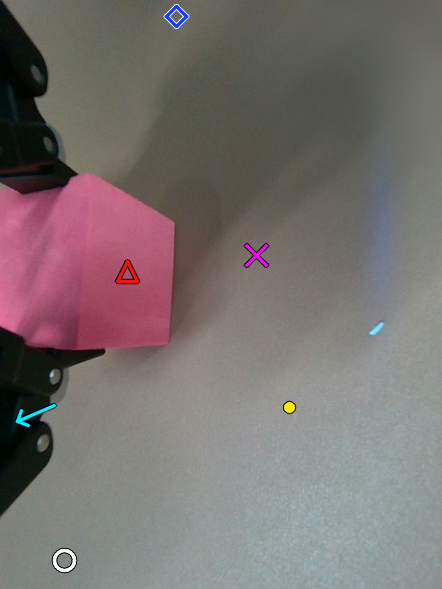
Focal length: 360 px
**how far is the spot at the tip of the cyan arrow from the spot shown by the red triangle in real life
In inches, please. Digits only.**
2.3

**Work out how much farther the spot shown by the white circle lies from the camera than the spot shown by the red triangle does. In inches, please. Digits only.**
1.4

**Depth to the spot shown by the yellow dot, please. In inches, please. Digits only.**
5.5

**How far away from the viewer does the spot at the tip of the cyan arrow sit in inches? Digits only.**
4.0

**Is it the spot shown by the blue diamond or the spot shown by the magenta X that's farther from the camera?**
spot shown by the blue diamond

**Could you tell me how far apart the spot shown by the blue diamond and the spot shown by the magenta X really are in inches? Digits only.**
5.6

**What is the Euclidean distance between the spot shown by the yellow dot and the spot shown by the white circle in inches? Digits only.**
5.2

